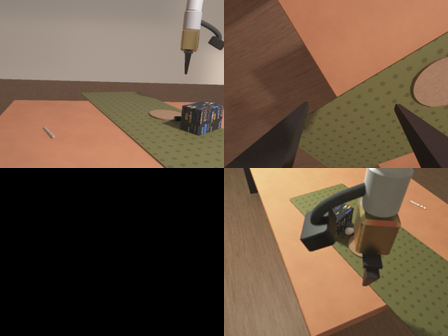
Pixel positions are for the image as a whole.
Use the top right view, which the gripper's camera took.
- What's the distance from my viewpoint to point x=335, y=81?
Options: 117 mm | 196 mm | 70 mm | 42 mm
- 196 mm
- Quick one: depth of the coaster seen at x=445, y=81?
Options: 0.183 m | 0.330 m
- 0.183 m
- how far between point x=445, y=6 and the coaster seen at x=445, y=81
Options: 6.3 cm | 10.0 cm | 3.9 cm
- 10.0 cm
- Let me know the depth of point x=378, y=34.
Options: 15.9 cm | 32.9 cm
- 15.9 cm
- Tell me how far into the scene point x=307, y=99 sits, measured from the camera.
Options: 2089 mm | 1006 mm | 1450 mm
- 1006 mm
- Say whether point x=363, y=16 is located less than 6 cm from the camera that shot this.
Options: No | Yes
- No
